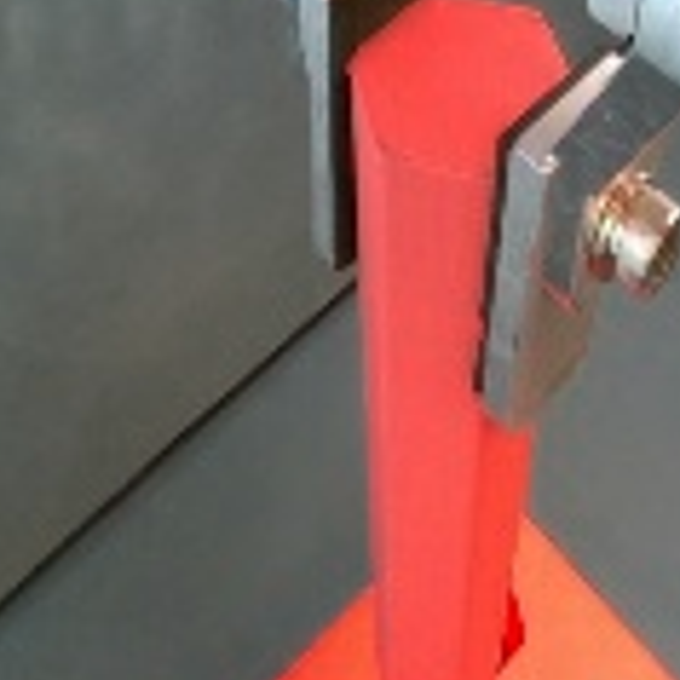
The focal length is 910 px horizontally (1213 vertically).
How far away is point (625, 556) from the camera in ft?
1.428

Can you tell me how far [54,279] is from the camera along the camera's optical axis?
1.436 ft

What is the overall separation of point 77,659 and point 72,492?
0.202 ft

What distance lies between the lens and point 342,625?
1.193 feet

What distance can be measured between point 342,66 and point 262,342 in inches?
14.26

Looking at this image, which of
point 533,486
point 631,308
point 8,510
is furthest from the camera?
point 631,308

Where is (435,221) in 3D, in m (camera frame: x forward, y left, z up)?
(0.127, -0.013, 0.012)

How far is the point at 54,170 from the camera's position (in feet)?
1.441

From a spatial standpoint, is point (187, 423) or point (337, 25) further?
point (187, 423)

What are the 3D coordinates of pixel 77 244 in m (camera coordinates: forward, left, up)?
(0.444, 0.125, 0.033)

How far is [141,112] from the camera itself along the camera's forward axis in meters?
0.462

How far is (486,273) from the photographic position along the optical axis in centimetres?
12.7

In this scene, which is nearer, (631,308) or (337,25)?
(337,25)

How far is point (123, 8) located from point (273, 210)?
0.347ft

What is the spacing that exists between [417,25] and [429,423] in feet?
0.156

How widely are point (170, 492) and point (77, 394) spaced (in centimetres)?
5.8

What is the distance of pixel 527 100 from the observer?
0.128m

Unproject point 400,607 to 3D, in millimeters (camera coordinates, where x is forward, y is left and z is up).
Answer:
(192, -13, -44)

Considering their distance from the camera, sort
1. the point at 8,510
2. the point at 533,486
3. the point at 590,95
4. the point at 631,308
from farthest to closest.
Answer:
1. the point at 631,308
2. the point at 533,486
3. the point at 8,510
4. the point at 590,95

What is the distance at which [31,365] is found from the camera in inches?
16.97

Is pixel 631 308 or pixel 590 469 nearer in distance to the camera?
pixel 590 469

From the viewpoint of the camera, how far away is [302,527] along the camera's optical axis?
1.466ft

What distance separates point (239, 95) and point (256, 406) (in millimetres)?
123
